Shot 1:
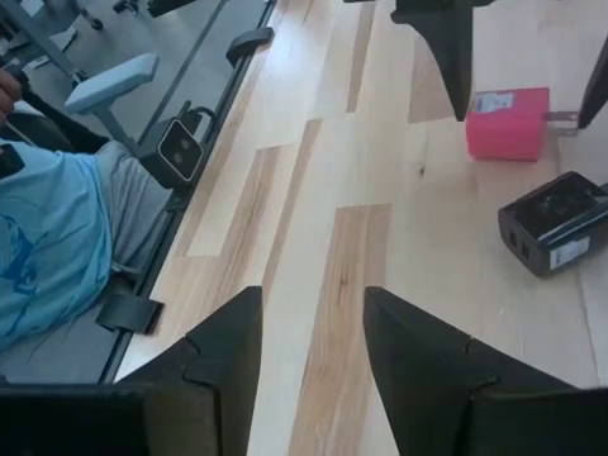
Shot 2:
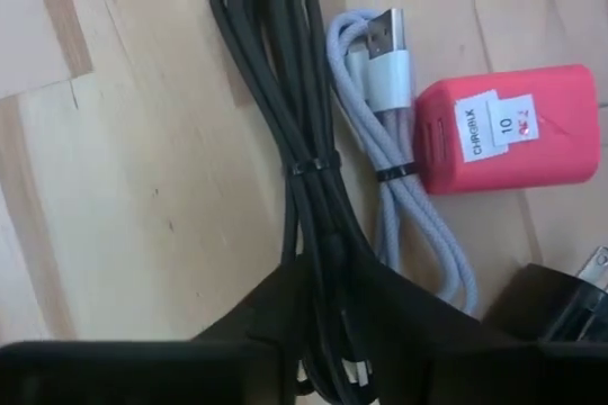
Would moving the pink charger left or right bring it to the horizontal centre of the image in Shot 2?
left
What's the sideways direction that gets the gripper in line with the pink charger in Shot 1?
right
